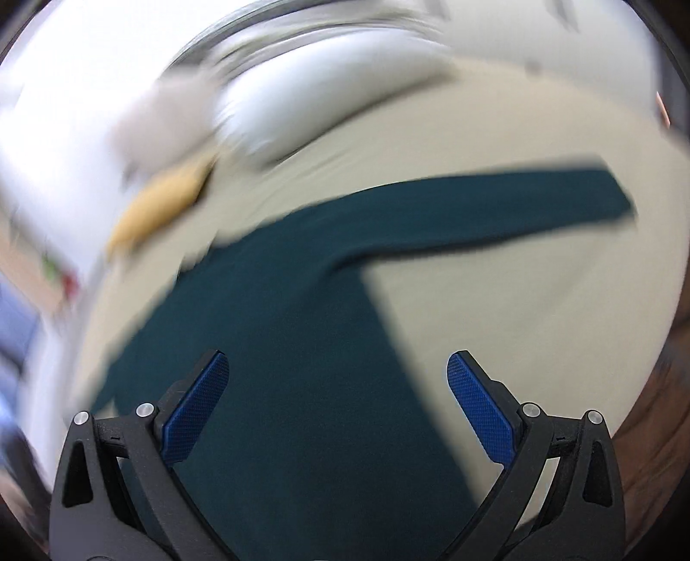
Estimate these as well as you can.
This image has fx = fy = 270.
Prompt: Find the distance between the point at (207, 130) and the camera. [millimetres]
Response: Estimated at 1360 mm.

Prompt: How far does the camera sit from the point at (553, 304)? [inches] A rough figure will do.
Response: Estimated at 7 in.

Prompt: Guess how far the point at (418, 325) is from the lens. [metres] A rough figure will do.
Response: About 0.23 m from the camera.

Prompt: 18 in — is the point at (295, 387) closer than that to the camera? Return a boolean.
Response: true

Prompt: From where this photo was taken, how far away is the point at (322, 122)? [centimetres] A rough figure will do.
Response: The depth is 60 cm.

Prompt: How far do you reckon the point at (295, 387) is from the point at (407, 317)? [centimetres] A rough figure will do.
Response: approx 12 cm

